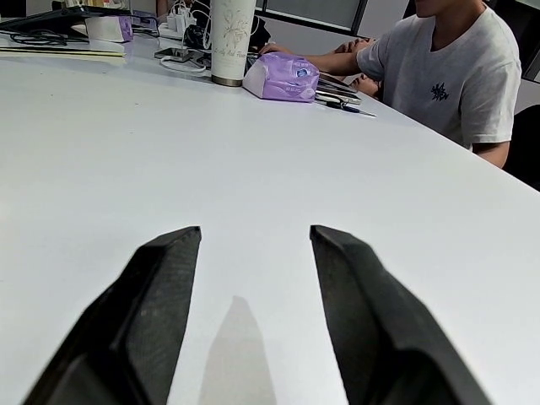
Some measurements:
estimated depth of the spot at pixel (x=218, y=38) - 45.4 centimetres
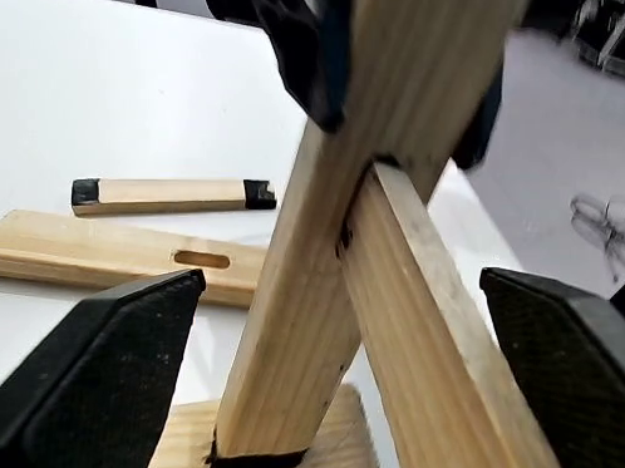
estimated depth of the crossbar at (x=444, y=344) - 6.3 centimetres
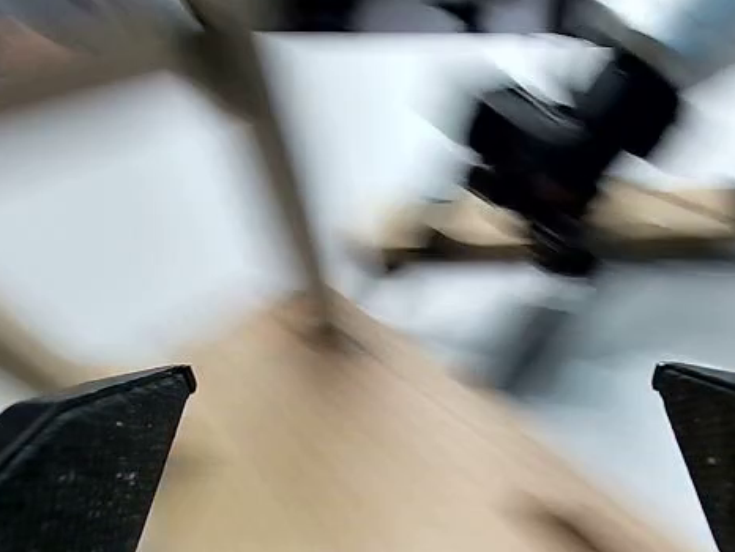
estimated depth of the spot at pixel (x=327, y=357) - 21.0 centimetres
